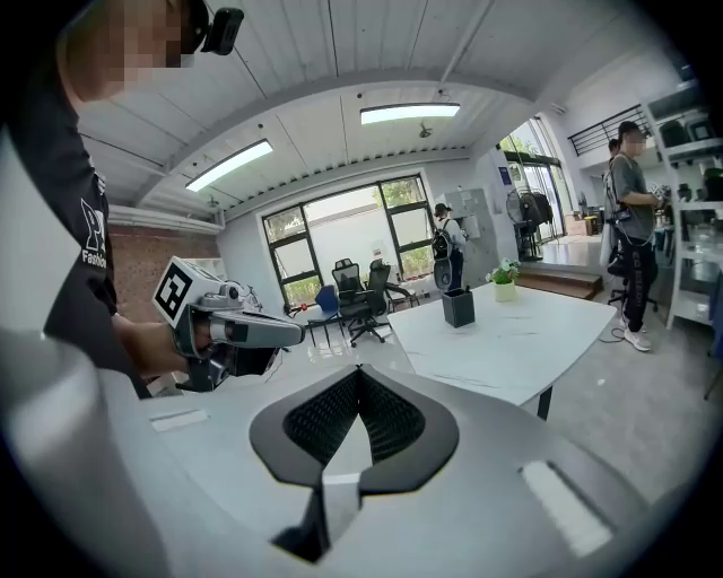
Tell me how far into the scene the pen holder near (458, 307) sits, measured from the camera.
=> 564 mm
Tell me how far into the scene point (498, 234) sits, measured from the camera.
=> 2708 mm
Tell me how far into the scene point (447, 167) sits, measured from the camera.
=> 3014 mm
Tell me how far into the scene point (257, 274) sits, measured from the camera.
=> 3237 mm
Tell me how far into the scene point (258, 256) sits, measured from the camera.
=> 3198 mm
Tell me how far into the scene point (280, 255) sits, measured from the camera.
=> 3493 mm
